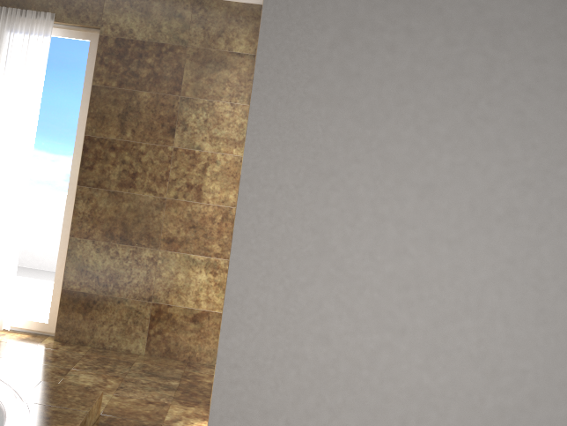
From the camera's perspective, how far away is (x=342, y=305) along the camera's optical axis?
150cm

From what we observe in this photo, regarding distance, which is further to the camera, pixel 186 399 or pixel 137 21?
pixel 137 21

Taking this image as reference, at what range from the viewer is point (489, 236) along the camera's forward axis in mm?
1489

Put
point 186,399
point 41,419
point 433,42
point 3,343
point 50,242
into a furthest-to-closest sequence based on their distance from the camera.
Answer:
point 50,242 → point 3,343 → point 186,399 → point 41,419 → point 433,42

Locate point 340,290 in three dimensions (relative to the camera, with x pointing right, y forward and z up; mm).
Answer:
(105, 1494, -142)

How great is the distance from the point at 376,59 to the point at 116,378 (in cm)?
377

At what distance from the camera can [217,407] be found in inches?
59.3

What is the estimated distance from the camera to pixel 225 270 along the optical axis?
534 cm

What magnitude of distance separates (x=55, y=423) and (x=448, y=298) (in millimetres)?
2647

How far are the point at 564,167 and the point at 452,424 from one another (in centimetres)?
52

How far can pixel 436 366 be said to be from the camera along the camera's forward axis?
1506 mm

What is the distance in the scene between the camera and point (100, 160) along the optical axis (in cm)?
527

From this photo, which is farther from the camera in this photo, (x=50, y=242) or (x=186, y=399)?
(x=50, y=242)

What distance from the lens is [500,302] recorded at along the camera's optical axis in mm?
1499

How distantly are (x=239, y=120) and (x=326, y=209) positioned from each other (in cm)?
385

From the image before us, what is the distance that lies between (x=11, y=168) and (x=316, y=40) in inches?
168

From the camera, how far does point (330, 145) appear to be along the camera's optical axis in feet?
4.83

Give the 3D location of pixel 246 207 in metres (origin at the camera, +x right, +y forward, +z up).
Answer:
(-0.07, 1.48, 0.01)

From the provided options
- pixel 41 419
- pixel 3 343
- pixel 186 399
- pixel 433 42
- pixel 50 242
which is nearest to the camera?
pixel 433 42

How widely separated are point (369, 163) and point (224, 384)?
1.64 feet

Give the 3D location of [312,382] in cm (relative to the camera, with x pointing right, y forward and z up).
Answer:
(5, 151, -31)

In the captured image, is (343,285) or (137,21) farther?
(137,21)

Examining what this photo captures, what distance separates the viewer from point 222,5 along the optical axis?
5.20m
